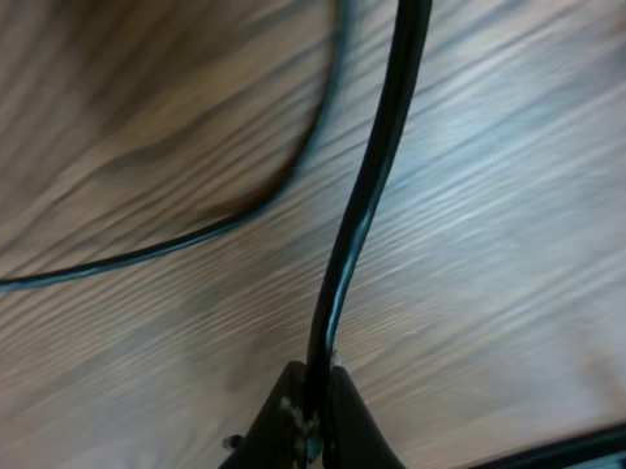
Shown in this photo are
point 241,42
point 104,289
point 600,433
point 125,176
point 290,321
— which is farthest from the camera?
point 600,433

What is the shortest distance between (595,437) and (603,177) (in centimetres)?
27.0

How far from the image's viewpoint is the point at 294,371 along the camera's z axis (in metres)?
0.087

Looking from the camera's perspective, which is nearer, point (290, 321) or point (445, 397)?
point (290, 321)

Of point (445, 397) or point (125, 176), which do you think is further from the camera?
point (445, 397)

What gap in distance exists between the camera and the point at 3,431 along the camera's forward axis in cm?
27.0

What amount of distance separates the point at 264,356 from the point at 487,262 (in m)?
0.123

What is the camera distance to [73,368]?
22.6cm

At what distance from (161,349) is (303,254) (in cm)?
9.8

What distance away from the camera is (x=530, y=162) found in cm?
15.2

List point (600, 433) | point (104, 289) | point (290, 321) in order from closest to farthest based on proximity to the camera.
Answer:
point (104, 289)
point (290, 321)
point (600, 433)

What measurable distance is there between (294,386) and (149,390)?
7.74 inches

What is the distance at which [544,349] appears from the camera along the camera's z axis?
9.28 inches

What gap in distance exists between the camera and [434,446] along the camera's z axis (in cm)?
32.0

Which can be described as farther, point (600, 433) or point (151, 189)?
point (600, 433)

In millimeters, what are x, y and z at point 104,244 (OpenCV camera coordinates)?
(-82, 4, 169)

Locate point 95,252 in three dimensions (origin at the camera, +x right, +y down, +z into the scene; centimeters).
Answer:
(-8.7, 0.7, 17.1)

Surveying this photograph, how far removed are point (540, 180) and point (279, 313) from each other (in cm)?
12.6

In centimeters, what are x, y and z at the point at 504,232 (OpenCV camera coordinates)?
(8.0, -0.1, 17.4)

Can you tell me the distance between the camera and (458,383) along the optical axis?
10.12 inches

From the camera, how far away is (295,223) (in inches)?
6.53

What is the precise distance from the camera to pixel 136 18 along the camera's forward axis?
4.55 inches

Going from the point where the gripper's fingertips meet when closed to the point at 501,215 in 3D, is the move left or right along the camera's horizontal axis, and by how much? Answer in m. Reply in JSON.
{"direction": "right", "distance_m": 0.074}

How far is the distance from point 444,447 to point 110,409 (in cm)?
24.1

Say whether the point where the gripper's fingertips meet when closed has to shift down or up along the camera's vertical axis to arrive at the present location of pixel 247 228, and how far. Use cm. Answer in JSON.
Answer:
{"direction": "up", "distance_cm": 3.6}

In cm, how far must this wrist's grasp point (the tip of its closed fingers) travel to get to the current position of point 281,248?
8.6

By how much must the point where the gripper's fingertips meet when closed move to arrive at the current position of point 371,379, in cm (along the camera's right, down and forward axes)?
(3.3, 5.2, 15.3)
